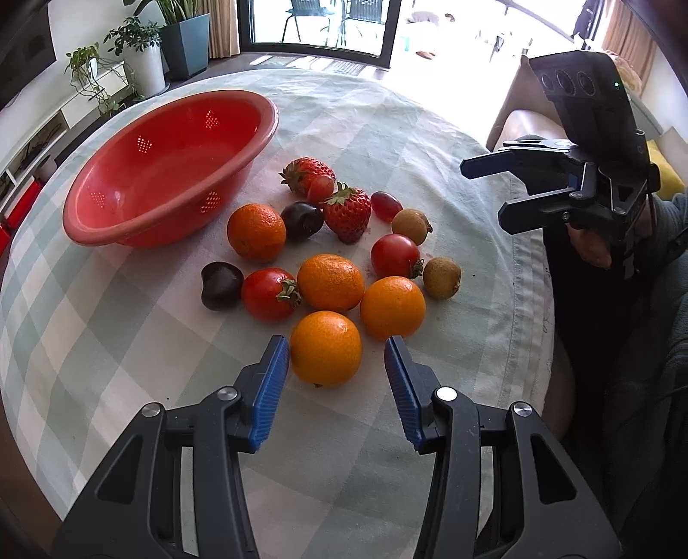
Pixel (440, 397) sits 7.3 cm from the camera.
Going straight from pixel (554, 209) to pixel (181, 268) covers 24.9 cm.
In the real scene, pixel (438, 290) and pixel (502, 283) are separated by 7.2 cm, point to point.
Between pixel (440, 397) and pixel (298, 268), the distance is 13.5 cm.
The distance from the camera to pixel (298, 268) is 18.5 cm.
